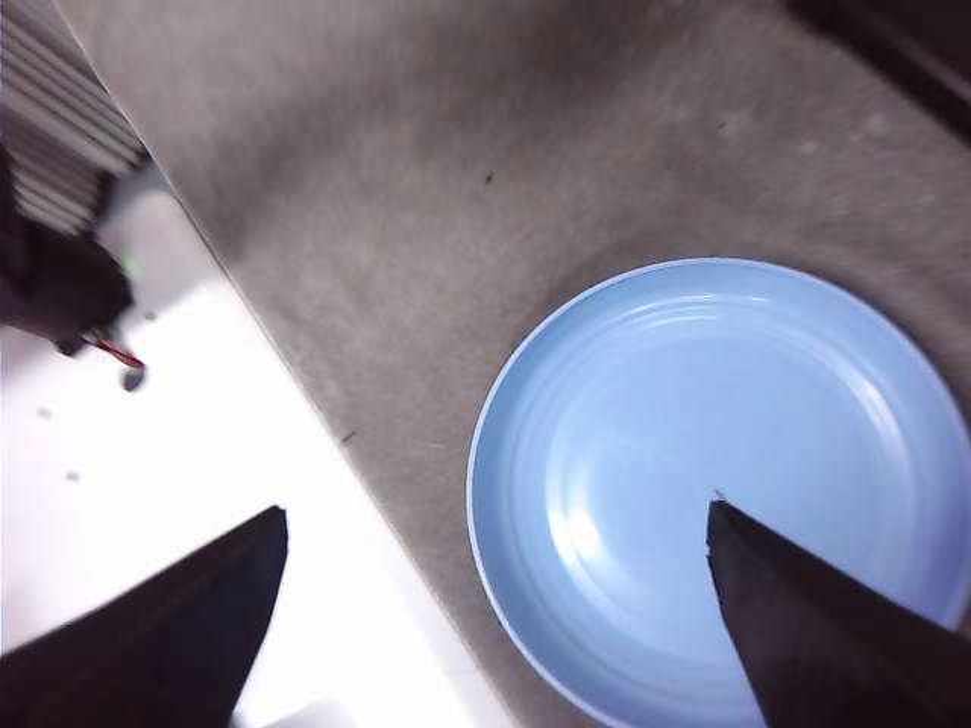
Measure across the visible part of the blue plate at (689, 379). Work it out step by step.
Real span ~ 19.9 cm
Edge pixels: (491, 602), (933, 373)
Apparent span = sqrt((933 - 491)**2 + (602 - 373)**2) = 498 px
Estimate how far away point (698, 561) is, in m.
0.287
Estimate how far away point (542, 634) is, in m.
0.291
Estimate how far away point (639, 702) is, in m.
0.274
